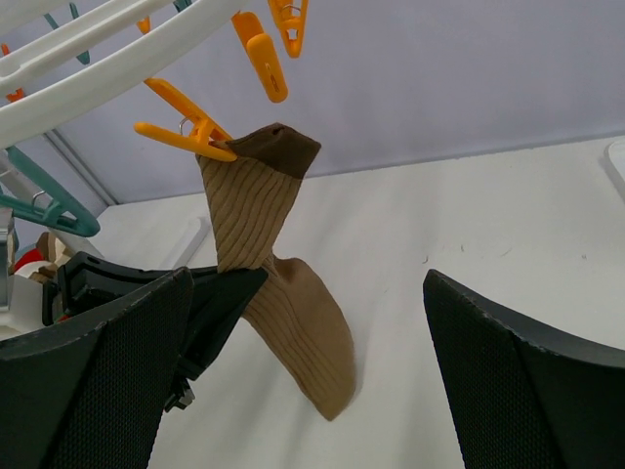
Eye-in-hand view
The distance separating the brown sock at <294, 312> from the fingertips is one hundred sixty-two millimetres.
